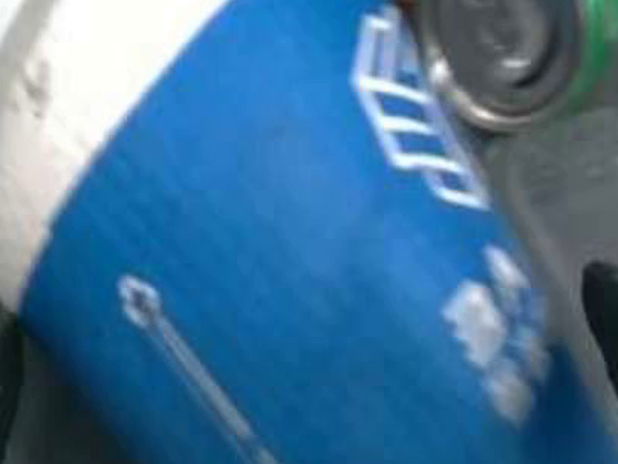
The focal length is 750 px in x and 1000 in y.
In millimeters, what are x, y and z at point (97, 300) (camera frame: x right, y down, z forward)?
(-30, 7, 103)

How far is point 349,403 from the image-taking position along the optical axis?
10.0 cm

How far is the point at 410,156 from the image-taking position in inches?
4.25

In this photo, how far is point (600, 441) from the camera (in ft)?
0.39

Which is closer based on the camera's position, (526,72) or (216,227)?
(216,227)

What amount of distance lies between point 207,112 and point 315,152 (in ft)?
0.05

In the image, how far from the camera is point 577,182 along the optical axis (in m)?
0.25

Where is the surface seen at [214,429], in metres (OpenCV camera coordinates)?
(-0.013, 0.021, 0.103)

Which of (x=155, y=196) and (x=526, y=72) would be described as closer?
(x=155, y=196)

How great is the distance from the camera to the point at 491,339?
107 millimetres

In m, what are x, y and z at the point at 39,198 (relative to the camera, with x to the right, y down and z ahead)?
(-0.038, -0.004, 0.102)

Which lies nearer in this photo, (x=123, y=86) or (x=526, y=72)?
(x=123, y=86)

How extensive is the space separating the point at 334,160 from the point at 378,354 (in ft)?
0.07

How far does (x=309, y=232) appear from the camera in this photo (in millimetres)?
100

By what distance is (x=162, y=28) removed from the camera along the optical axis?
99 mm

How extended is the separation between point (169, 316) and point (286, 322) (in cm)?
1.6

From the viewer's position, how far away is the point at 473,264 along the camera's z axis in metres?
0.11

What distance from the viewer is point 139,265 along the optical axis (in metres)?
0.10

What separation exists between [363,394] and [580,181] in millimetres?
172

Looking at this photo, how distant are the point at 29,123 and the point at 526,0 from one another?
0.550 feet
